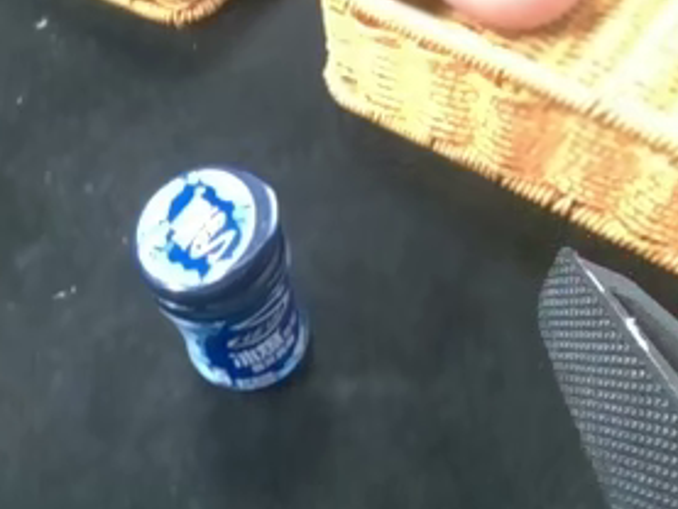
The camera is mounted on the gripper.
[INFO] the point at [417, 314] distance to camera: 31.6 centimeters
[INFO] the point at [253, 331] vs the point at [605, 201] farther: the point at [605, 201]
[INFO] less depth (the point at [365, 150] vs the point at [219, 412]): the point at [219, 412]
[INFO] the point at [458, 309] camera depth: 31.6 centimeters
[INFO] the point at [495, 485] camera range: 28.0 centimeters
